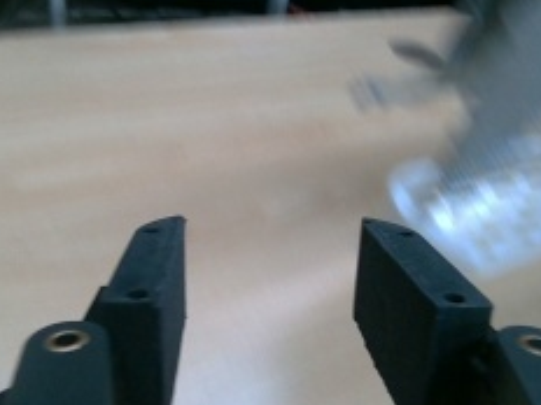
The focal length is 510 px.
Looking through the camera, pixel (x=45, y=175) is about 26.5cm away.
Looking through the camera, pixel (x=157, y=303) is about 7.1cm away.
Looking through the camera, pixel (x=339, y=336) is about 22.2cm away.
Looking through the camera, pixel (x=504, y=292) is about 26.5cm away.
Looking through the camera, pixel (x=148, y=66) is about 37.9cm away.
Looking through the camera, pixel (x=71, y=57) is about 36.8cm away.
